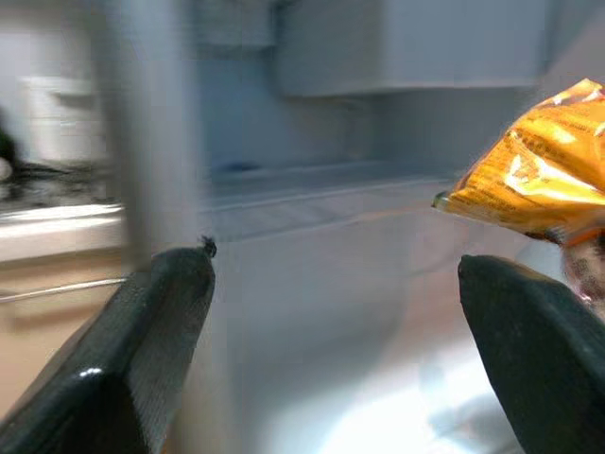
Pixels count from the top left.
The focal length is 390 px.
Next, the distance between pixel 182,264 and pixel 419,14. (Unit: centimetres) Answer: 29.3 centimetres
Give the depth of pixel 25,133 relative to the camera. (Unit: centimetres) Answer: 83.4 centimetres
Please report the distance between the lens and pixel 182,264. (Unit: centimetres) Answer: 8.3 centimetres
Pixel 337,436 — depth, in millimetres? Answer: 319 millimetres
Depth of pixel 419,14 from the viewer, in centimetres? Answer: 29.2 centimetres
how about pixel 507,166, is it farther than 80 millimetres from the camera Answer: yes
